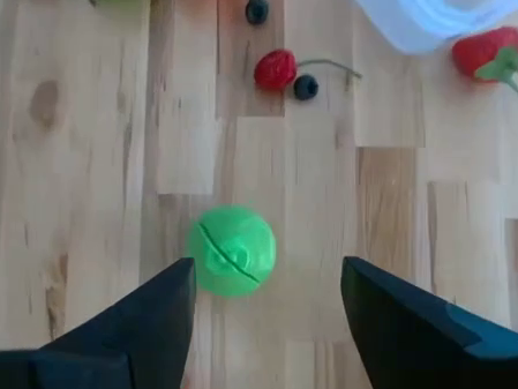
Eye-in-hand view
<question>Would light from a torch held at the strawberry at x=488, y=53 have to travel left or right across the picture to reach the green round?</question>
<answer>left</answer>
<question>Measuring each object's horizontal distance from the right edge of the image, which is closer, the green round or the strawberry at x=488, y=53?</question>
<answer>the strawberry</answer>
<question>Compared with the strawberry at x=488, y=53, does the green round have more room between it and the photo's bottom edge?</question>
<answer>no</answer>
